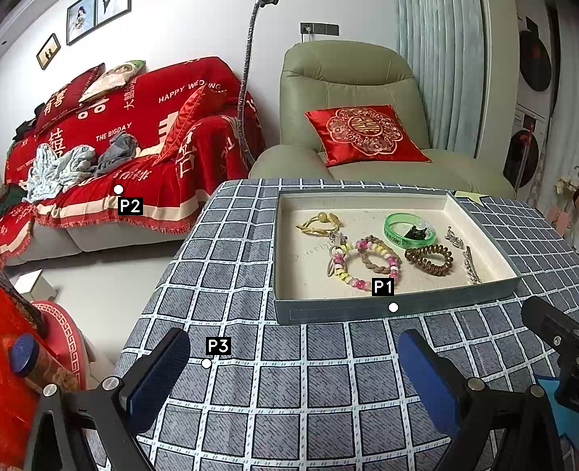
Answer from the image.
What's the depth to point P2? As far as I can tell, point P2 is 87.5 cm from the camera.
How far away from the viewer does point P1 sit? Point P1 appears at a camera distance of 20.9 cm.
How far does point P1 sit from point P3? Point P1 lies at a distance from point P3 of about 17.6 cm.
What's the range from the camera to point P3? From where the picture was taken, point P3 is about 18.9 cm away.
